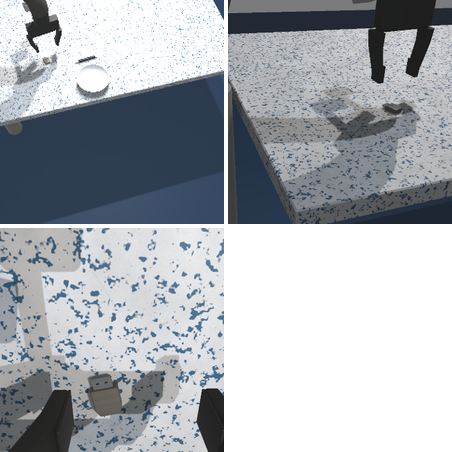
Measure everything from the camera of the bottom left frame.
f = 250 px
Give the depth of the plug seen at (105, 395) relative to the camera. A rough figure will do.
18 cm
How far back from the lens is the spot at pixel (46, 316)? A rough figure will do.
17 cm
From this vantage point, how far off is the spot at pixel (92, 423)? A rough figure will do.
20 cm
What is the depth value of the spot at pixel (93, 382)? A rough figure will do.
18 cm
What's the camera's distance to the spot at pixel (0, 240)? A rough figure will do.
15 cm
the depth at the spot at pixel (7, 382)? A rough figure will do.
19 cm
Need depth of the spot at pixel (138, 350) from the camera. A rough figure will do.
18 cm
